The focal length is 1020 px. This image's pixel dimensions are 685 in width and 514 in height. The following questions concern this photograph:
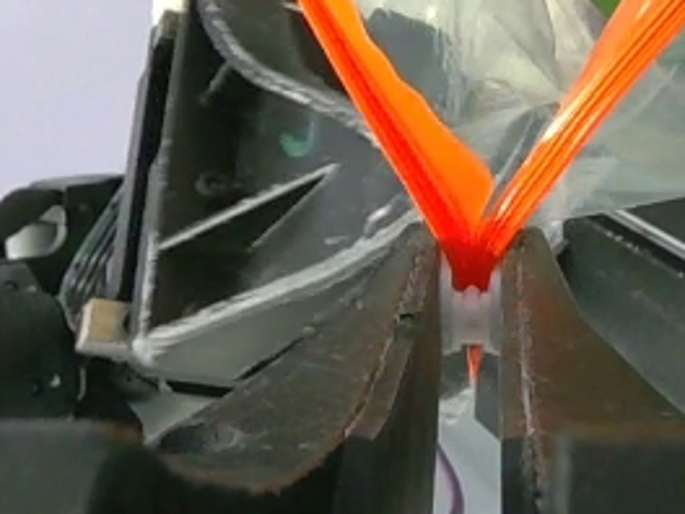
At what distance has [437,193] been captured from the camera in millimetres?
138

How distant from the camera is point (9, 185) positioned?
716 mm

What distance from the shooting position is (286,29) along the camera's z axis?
0.233m

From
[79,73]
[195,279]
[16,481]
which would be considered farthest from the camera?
[79,73]

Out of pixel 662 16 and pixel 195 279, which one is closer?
pixel 662 16

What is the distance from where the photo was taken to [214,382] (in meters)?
0.210

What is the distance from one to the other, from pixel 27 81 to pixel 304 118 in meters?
0.523

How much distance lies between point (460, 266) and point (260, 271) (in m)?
0.074

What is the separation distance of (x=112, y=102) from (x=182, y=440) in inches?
26.20

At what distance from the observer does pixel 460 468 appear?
1.734ft

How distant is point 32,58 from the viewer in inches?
26.91

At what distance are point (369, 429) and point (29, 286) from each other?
22.0cm

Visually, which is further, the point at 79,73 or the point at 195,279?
the point at 79,73

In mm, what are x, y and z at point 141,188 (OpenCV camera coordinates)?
(-43, -15, 229)

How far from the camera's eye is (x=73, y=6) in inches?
26.70

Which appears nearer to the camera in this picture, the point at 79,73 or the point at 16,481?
the point at 16,481

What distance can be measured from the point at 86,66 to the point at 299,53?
0.509 m

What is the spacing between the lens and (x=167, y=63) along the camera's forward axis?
238 mm

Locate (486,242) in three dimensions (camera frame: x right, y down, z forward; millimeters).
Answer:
(19, -2, 138)

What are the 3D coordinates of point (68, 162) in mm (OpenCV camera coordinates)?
(-183, -66, 725)

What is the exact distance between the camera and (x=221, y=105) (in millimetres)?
230

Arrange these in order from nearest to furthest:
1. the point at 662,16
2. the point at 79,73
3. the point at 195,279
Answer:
the point at 662,16 → the point at 195,279 → the point at 79,73
